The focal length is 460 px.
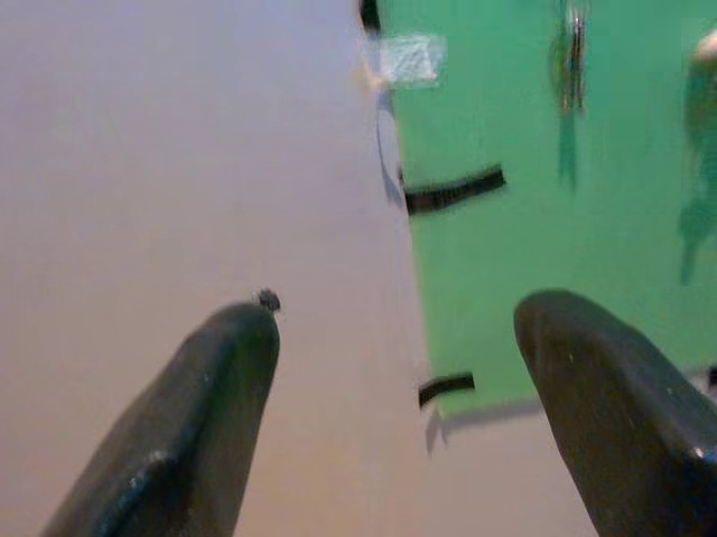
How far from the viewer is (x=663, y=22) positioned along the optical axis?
0.762 ft

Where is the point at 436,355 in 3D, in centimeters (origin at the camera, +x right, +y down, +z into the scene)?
(5.0, 5.9, 30.7)

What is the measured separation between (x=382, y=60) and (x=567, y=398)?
20.1 centimetres

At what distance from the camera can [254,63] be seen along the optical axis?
0.759ft

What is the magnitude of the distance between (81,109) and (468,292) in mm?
241

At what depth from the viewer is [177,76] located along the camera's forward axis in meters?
0.232

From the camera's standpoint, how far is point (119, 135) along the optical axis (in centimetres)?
24.2

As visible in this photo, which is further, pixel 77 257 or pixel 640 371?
pixel 77 257

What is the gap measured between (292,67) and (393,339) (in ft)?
0.570

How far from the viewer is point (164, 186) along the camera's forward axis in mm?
255

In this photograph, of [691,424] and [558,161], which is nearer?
[691,424]

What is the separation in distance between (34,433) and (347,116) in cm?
30.2

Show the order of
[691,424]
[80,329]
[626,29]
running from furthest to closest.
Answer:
[80,329], [626,29], [691,424]

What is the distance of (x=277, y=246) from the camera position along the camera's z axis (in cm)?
27.2

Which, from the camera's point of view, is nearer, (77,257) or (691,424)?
(691,424)

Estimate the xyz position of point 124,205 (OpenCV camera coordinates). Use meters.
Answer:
(-0.134, -0.035, 0.257)

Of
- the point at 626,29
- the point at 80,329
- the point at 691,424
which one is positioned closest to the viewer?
the point at 691,424

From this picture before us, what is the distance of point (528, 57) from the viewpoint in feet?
0.773

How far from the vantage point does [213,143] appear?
247mm

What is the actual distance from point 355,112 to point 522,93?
9.0 centimetres

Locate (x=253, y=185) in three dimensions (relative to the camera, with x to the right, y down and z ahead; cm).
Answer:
(-6.1, -4.6, 25.7)

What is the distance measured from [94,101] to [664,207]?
0.329m

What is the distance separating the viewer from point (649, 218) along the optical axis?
0.912 ft
